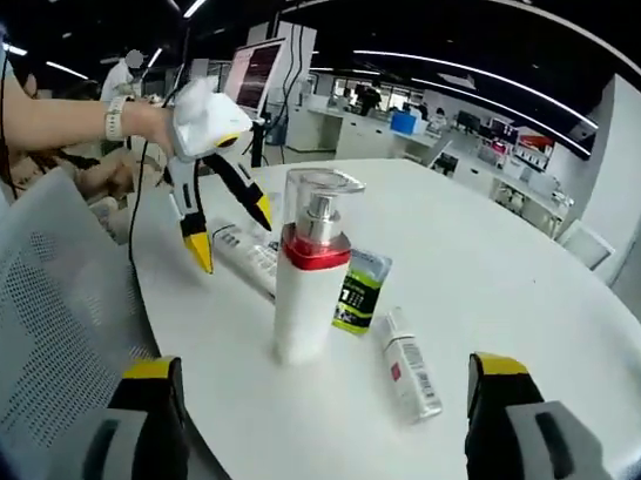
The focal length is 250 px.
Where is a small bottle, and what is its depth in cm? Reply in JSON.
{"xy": [314, 249], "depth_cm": 13.8}
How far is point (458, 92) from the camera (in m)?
3.822
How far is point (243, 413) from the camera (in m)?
0.159
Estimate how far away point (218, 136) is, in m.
0.200
